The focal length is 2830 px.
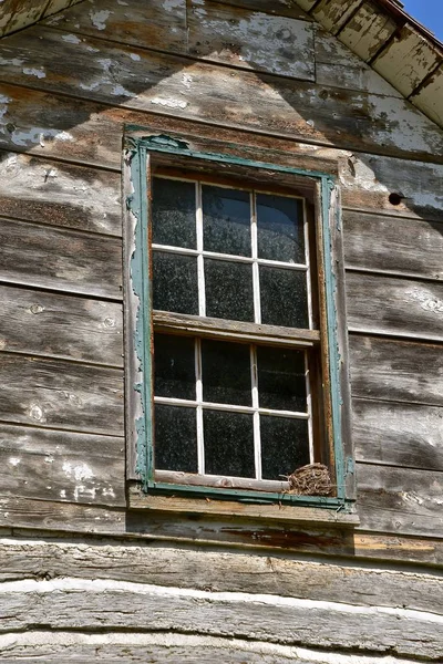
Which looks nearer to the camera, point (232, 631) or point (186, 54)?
point (232, 631)

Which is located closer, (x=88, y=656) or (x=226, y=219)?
(x=88, y=656)

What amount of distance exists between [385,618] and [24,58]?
3.42 meters

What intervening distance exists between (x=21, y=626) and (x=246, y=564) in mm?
1409

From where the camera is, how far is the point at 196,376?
45.1 ft

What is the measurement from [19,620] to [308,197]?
3.91m

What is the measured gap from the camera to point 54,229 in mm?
13562

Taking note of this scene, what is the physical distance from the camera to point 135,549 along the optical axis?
1258cm

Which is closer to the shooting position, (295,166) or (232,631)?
(232,631)

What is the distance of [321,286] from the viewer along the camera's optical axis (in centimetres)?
1443

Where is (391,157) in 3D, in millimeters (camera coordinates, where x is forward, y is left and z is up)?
(15484, -930, 955)

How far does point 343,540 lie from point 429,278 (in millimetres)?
2126

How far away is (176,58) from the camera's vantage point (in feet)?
49.4

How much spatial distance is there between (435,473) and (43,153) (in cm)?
250

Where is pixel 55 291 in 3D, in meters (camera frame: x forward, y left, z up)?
(13.30, 0.78, 0.19)

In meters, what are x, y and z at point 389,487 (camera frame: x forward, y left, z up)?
(13.77, -0.82, -0.76)

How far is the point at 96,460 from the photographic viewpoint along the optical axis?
12.7 meters

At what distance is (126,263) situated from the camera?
1369 centimetres

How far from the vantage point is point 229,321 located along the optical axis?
14.0m

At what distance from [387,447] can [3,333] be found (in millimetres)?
2156

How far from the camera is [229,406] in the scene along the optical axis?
13.7 metres
